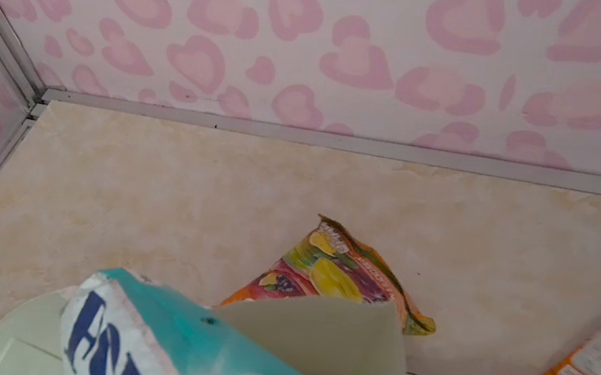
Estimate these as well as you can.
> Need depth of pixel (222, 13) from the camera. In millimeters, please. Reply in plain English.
Seen from the camera, pixel (222, 13) lies at a depth of 500 millimeters.
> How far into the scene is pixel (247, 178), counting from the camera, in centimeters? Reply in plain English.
Relative to the camera, pixel (247, 178) sits at a depth of 52.5 centimeters.
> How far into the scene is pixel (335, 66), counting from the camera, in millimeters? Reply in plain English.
Pixel (335, 66) has a depth from the camera of 512 millimeters.
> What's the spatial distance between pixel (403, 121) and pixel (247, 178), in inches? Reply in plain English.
The Euclidean distance from pixel (403, 121) to pixel (247, 178) measures 6.6 inches.
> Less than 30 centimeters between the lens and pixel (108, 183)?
no
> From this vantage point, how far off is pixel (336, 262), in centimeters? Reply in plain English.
The camera sees pixel (336, 262) at a depth of 41.2 centimeters.
